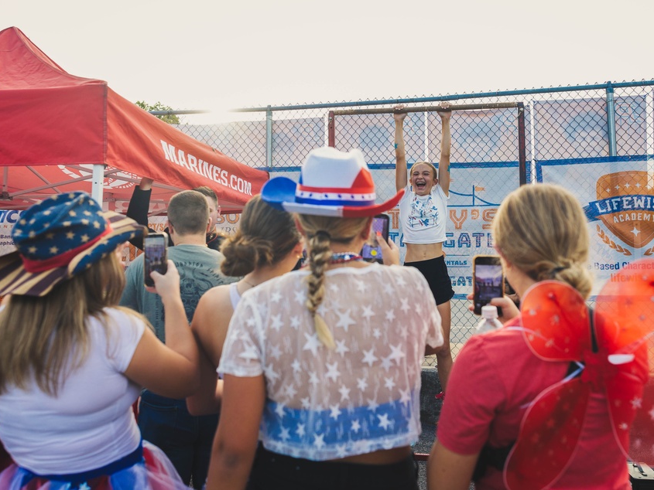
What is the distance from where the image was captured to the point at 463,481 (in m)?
1.28

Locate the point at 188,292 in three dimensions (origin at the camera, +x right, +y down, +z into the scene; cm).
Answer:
(-70, 24, 246)

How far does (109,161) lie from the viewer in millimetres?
3102

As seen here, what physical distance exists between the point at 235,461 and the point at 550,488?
0.82 metres

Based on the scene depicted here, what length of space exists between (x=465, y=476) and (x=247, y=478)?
59 cm

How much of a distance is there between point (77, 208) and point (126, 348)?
1.55 ft

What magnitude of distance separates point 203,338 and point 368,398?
2.41 ft

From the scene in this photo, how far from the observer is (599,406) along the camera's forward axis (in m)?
1.23

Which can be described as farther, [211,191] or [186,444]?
[211,191]

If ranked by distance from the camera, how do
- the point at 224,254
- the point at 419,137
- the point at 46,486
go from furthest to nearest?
the point at 419,137 → the point at 224,254 → the point at 46,486

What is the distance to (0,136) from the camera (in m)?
3.09

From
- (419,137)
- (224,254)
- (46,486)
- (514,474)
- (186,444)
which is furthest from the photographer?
(419,137)

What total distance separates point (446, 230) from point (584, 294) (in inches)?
153

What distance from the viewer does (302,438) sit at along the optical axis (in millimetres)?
1301

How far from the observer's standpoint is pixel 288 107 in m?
5.59

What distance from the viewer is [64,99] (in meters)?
3.14

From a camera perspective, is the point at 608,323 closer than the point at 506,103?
Yes

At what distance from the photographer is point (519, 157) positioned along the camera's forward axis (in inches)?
168

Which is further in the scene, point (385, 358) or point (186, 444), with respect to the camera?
point (186, 444)

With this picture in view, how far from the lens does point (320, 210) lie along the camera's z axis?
138 centimetres

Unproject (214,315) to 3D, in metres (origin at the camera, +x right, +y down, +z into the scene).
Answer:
(-0.41, 0.26, 1.78)

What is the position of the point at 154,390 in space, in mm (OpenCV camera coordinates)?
(-545, 460, 1546)

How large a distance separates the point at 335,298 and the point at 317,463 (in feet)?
1.46
